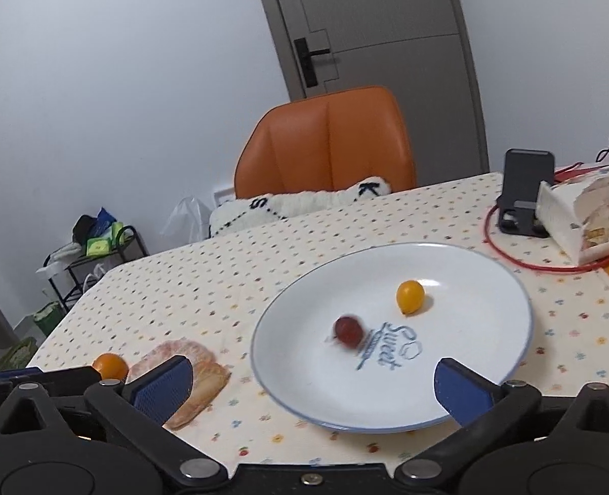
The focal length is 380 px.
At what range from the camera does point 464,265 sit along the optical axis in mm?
304

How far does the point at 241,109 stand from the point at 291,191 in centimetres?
95.4

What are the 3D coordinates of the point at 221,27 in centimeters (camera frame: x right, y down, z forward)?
(-39.1, -103.8, 153.2)

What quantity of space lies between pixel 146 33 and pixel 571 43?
5.844 feet

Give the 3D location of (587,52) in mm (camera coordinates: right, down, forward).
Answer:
(761, -548, 709)

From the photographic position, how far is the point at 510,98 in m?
1.29

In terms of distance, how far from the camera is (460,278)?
0.994ft

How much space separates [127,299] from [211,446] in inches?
13.36

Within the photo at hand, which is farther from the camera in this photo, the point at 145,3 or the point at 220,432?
the point at 145,3

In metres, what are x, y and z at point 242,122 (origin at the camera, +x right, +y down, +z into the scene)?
(-0.297, -0.604, 1.739)

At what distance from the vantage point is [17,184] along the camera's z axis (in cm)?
186.8

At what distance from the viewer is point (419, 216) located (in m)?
0.48

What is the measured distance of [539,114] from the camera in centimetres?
109.8

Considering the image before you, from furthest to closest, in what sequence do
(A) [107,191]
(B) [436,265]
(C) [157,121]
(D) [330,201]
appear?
1. (A) [107,191]
2. (C) [157,121]
3. (D) [330,201]
4. (B) [436,265]

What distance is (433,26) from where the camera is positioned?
1482 millimetres

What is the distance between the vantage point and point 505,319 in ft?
0.79

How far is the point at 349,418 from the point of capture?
0.22 metres

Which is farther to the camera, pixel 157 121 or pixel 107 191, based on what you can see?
pixel 107 191

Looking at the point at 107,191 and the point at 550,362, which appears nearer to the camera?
the point at 550,362

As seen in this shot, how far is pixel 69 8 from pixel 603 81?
2.33 meters

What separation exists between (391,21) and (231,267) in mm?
1535

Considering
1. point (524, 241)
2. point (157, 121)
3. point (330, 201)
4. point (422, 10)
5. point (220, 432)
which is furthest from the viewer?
point (157, 121)

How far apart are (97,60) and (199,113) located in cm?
66.6
